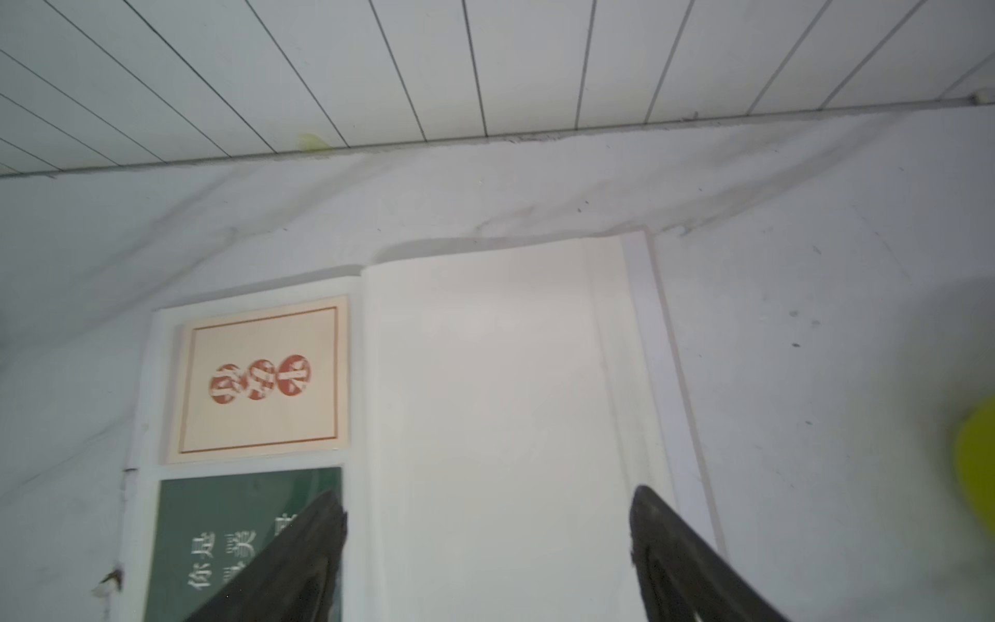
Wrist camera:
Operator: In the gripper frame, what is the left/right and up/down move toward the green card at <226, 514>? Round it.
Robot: 18 centimeters left / 14 centimeters down
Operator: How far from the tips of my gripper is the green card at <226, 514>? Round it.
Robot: about 25 centimeters
